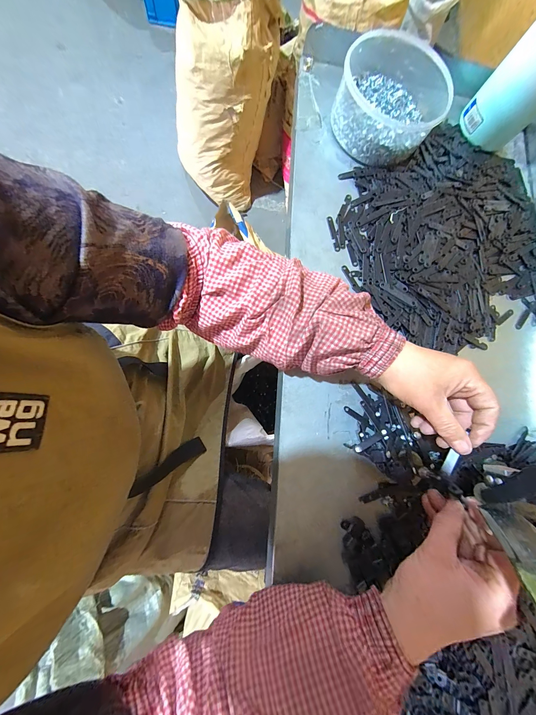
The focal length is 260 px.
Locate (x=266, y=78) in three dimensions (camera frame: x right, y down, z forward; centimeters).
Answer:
(-0.3, -93.9, 88.3)

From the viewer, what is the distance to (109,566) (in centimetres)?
37.3

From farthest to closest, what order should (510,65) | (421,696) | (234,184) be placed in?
(234,184) > (510,65) > (421,696)

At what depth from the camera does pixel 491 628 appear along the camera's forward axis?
191 millimetres

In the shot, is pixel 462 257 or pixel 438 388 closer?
pixel 438 388

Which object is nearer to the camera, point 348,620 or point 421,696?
point 348,620

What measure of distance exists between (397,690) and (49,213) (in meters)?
0.417

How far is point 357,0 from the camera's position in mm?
733

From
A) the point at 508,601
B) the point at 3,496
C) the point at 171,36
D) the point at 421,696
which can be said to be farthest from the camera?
the point at 171,36

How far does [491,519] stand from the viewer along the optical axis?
0.197 m

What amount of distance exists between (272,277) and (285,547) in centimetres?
29.3

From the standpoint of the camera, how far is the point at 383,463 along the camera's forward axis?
0.981 feet

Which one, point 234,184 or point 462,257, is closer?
point 462,257

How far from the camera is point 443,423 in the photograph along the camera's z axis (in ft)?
0.805

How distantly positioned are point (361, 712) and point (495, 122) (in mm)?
700

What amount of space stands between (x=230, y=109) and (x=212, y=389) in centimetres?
96.7

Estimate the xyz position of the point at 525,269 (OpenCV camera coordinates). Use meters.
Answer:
(0.387, -0.133, 0.394)

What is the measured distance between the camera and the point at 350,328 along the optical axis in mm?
248

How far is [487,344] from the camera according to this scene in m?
0.367

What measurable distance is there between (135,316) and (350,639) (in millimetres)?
328

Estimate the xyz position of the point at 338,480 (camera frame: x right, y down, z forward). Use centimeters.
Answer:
(8.3, 14.5, 30.8)

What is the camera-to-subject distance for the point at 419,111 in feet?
1.312

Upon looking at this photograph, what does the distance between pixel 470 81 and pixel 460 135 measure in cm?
8.9
